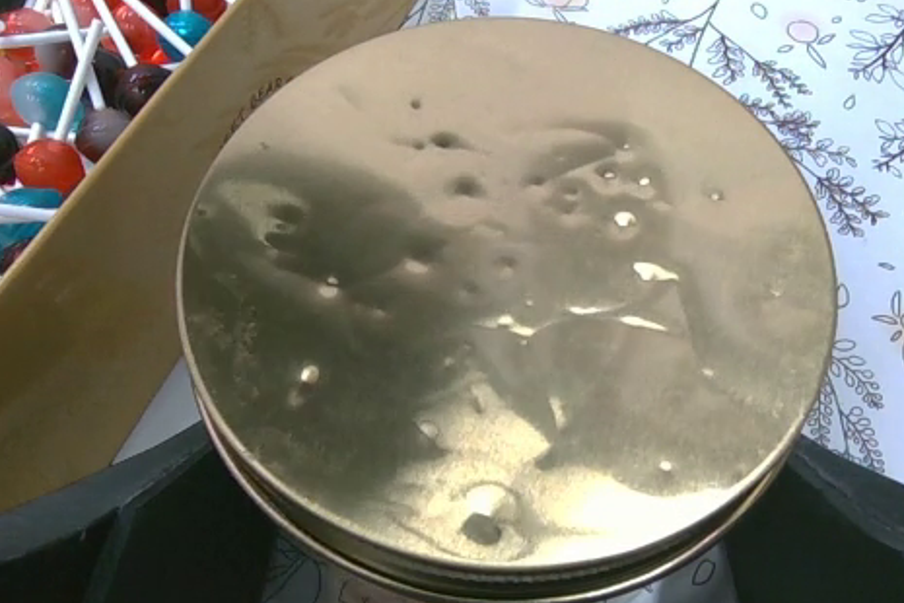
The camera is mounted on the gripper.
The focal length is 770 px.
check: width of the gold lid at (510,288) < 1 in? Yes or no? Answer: No
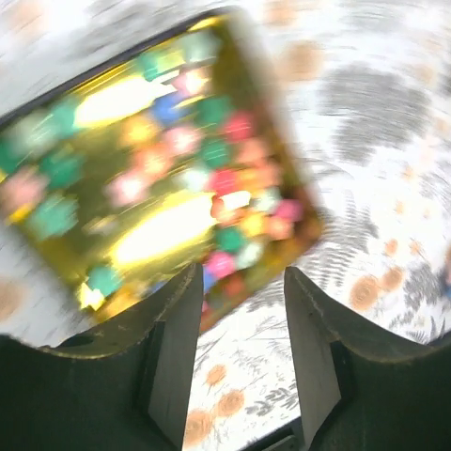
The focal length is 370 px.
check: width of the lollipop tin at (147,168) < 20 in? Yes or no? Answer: Yes
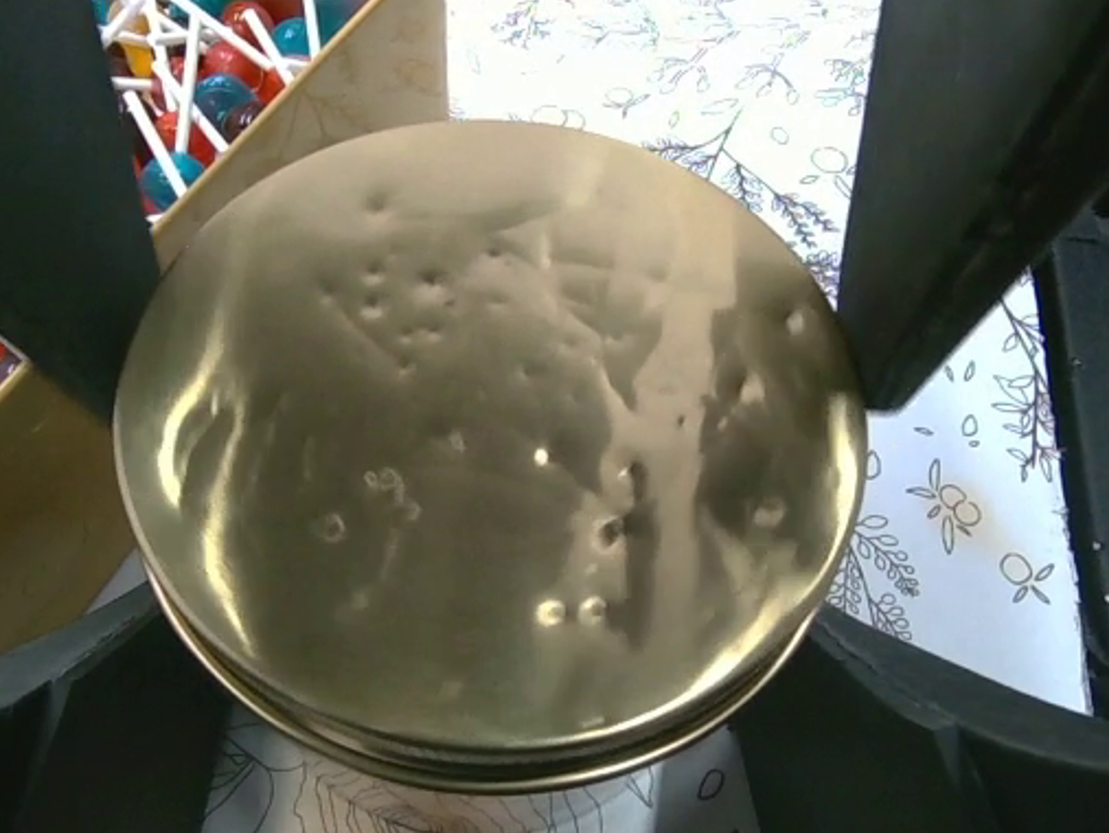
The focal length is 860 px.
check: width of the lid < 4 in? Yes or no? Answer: Yes
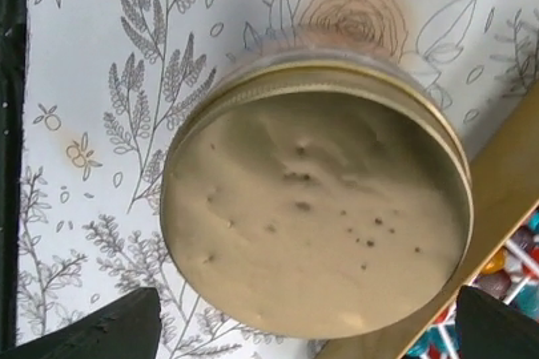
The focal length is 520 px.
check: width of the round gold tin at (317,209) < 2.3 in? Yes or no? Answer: No
